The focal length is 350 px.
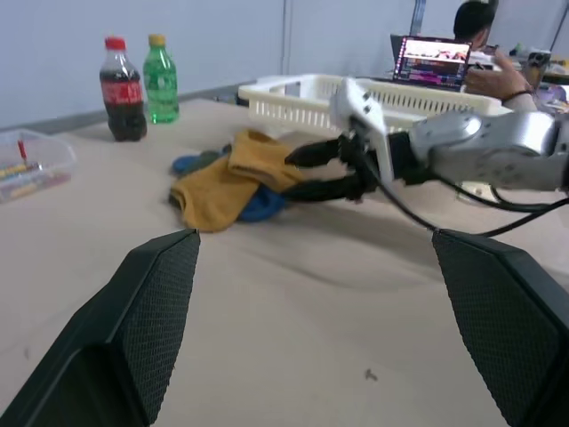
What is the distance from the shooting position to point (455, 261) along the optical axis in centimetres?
9.1

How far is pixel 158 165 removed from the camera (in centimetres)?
48.9

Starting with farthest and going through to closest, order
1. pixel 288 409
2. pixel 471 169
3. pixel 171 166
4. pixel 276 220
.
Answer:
1. pixel 171 166
2. pixel 276 220
3. pixel 471 169
4. pixel 288 409

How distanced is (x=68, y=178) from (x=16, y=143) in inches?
4.04

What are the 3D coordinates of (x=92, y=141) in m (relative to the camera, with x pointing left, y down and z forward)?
(0.313, -0.120, 0.566)

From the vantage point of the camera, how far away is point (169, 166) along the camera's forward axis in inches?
19.19

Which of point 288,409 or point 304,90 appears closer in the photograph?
point 288,409

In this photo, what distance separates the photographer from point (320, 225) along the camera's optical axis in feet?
1.205

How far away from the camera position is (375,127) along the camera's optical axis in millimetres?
295

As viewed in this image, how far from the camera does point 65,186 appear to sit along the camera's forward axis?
41.6 cm

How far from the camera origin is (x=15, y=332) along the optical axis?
0.225 metres

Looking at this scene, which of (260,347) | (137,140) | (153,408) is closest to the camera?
(153,408)

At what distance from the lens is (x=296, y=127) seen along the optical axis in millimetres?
485

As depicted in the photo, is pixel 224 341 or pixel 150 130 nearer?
pixel 224 341

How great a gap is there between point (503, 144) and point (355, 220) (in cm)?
15.5

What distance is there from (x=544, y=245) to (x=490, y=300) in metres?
0.347

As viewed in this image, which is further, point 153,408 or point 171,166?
point 171,166

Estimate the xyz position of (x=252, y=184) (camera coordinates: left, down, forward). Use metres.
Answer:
(0.036, -0.034, 0.392)

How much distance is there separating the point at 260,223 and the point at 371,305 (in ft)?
0.482

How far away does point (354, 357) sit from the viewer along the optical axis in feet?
0.724

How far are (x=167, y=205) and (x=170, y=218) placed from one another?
30mm

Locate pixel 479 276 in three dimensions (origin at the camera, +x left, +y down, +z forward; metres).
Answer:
(-0.044, 0.014, 0.079)

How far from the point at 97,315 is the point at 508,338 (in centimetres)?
7.8
